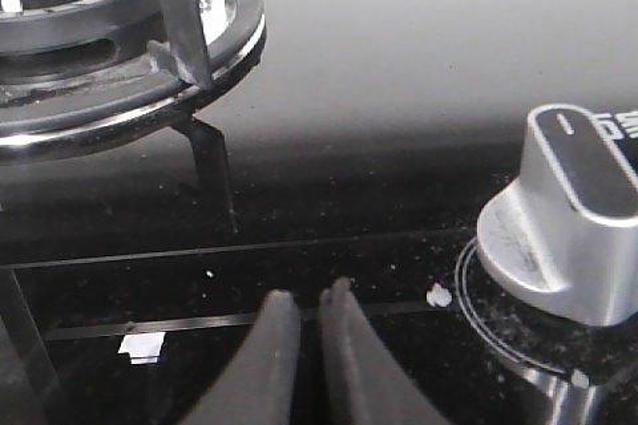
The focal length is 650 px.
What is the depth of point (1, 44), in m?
0.290
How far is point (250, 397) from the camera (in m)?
0.079
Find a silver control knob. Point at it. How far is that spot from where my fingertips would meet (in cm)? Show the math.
Where the fingertips would meet: at (306, 338), depth ≈ 11.6 cm
Silver control knob: at (574, 211), depth ≈ 13.4 cm
Forward = object depth - fingertip depth = 13.4 - 11.6 = 1.8 cm
Right of the fingertips ≈ 5.4 cm
Down from the fingertips ≈ -2.1 cm
Distance = √(forward² + right² + down²) = √(1.8² + 5.4² + (-2.1)²) = 6.1 cm
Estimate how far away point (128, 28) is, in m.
0.299
